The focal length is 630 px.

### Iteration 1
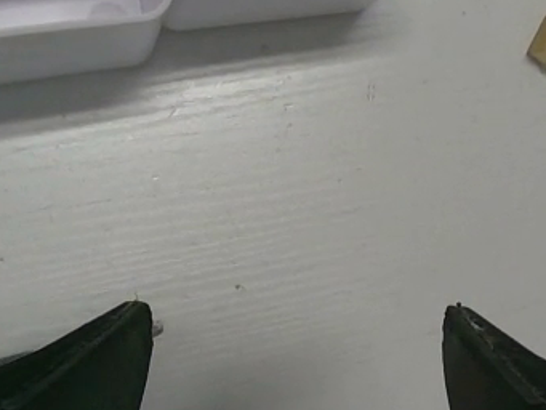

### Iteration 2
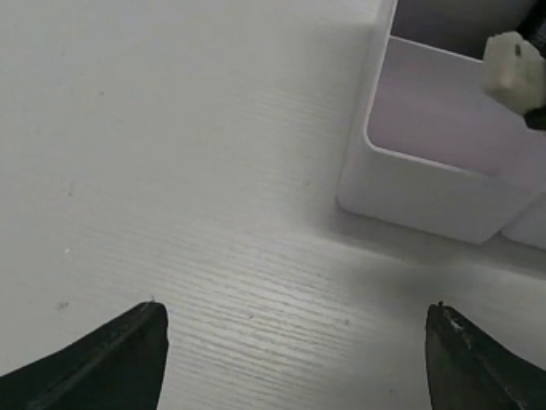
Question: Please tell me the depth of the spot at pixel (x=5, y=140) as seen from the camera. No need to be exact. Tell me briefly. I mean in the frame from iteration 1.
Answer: Somewhere near 9 inches.

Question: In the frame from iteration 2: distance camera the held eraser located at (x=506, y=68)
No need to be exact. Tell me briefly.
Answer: Close to 8 inches.

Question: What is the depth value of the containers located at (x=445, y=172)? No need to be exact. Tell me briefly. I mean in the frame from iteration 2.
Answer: I'd say 11 inches.

